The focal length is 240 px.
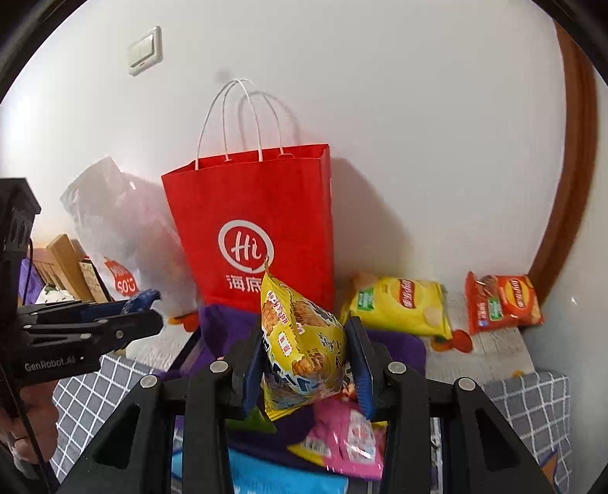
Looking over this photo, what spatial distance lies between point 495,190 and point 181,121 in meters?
0.557

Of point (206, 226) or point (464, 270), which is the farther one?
point (464, 270)

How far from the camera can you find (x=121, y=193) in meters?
0.300

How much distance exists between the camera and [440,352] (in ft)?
1.002

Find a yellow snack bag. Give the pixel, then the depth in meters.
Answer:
(300, 342), 0.079 meters

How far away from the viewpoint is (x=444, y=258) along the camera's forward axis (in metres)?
0.393

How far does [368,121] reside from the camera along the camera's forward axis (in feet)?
1.001

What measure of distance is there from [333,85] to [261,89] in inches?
4.22

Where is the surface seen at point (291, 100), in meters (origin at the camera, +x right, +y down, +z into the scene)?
(-0.020, -0.217, 0.305)

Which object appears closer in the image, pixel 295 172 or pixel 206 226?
pixel 295 172

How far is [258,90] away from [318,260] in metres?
0.269

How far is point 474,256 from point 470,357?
19.5 cm

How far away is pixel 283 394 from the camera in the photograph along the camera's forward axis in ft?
0.289

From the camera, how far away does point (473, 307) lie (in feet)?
1.115

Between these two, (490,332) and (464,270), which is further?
(464,270)

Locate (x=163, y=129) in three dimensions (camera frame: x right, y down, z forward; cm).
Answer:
(-26.1, -22.3, 35.0)

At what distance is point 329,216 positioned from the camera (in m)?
0.305

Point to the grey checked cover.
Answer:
[532, 404]

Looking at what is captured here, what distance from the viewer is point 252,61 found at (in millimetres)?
274
